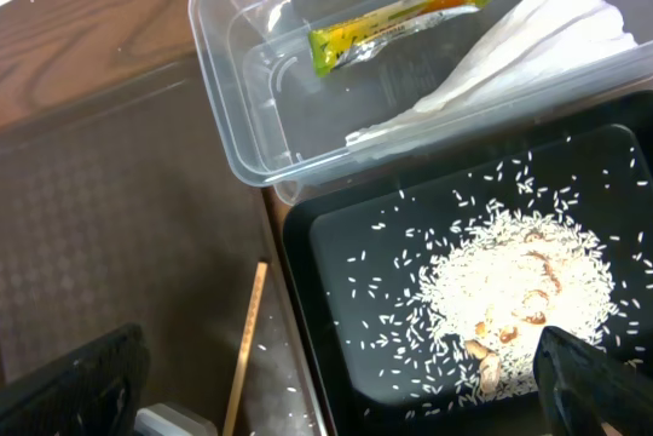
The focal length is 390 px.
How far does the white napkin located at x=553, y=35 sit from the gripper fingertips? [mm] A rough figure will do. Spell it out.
two hundred eighty-seven millimetres
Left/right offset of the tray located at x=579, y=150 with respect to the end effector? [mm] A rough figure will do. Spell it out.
right: one hundred seventy-five millimetres
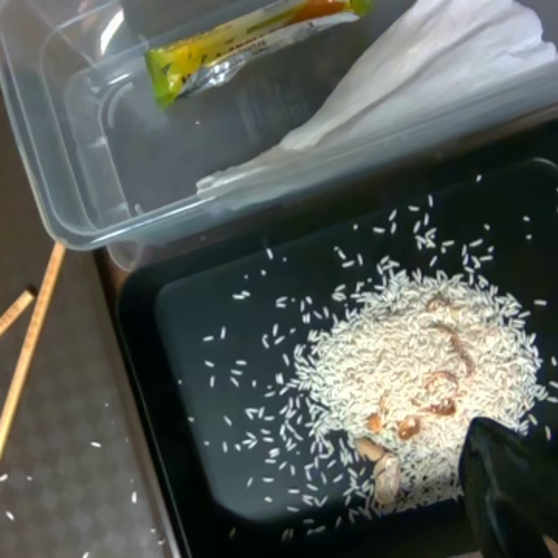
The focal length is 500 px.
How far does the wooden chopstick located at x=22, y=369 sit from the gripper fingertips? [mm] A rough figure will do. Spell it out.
two hundred sixty-five millimetres
